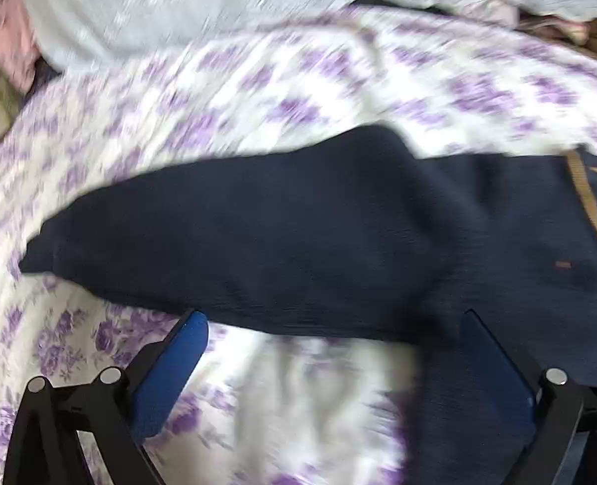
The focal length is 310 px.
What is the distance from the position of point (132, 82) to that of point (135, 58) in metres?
0.13

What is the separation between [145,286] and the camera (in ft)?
0.48

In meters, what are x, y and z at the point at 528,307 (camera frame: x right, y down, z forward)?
(0.107, 0.033, 0.112)

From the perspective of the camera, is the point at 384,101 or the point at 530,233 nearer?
the point at 530,233

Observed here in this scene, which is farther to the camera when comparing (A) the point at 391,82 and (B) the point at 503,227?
(A) the point at 391,82

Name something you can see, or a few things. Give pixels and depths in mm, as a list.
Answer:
- small navy cardigan [510, 258]: 129 mm

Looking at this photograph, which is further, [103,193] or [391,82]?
[391,82]

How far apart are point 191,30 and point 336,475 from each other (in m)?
0.67

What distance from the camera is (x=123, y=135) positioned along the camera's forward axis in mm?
278

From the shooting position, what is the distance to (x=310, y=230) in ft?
0.52

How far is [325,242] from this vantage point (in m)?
0.15

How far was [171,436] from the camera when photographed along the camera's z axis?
106 millimetres

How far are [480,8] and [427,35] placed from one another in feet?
0.60

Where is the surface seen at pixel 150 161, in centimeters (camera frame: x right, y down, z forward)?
(-12.7, -6.7, 23.3)

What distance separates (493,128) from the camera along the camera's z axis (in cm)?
20.6

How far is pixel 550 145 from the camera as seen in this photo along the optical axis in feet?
0.60

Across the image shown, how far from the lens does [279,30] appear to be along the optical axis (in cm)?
35.2

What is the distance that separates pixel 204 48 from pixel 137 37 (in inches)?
11.63
